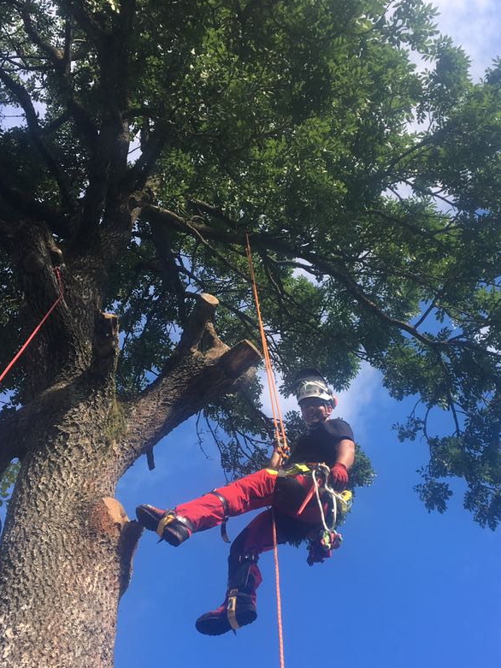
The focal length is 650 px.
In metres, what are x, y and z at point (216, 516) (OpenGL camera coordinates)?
(-0.20, -1.09, -3.82)

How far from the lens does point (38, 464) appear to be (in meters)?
4.03

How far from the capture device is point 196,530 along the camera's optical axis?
370 cm

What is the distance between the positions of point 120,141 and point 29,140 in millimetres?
1938

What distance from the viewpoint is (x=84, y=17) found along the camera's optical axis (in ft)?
19.1

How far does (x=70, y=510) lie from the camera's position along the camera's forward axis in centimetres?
376

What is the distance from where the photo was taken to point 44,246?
513 centimetres

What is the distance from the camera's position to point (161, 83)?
550 centimetres

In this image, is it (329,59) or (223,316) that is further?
(223,316)

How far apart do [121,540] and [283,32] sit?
4456 mm

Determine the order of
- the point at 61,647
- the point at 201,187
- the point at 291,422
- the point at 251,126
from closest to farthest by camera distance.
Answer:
the point at 61,647 < the point at 251,126 < the point at 201,187 < the point at 291,422

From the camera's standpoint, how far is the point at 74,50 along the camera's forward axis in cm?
843

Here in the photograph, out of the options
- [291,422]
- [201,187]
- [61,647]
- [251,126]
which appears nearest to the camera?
[61,647]

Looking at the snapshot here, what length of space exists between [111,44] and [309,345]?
407 centimetres

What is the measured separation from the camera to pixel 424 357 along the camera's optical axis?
8104 millimetres

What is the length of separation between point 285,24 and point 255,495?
406cm

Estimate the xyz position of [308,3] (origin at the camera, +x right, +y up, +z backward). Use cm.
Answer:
(50, 282, -578)

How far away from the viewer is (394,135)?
6.96 meters

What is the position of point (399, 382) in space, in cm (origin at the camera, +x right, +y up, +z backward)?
(187, -62, -803)

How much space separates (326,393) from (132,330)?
159 inches

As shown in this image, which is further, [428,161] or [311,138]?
[428,161]

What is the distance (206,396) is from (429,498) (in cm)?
411

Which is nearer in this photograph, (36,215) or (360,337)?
(36,215)
